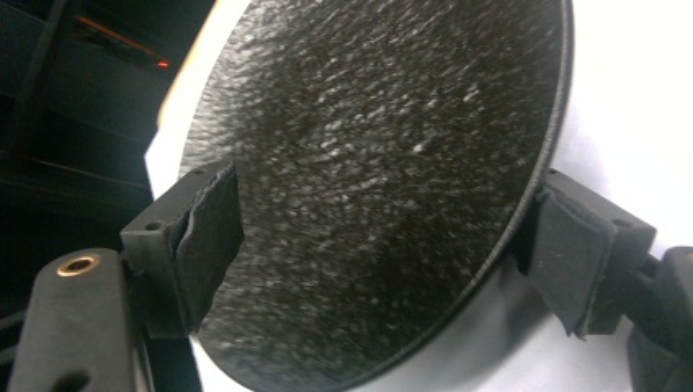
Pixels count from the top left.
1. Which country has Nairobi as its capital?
Kenya
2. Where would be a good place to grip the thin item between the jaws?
By its rim
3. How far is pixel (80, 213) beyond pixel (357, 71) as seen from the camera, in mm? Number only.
839
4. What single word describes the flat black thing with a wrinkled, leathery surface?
Disc
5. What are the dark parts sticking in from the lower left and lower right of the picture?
The gripper's jaws
